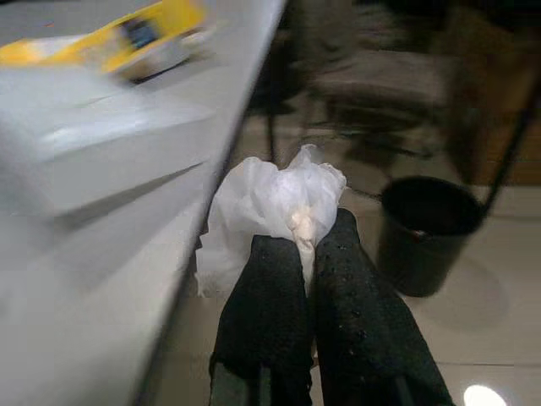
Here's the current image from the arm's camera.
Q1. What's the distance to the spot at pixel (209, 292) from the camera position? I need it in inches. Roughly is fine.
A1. It's 4in away.

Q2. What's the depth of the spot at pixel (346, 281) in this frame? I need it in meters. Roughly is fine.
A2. Roughly 0.07m.

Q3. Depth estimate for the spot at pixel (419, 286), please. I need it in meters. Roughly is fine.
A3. About 0.89m.

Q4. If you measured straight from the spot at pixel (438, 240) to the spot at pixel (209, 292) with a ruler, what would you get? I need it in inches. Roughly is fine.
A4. They're about 31in apart.

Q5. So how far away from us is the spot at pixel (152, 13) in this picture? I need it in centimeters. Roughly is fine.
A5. I'd say 31cm.

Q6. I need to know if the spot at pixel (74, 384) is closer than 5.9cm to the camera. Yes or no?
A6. no

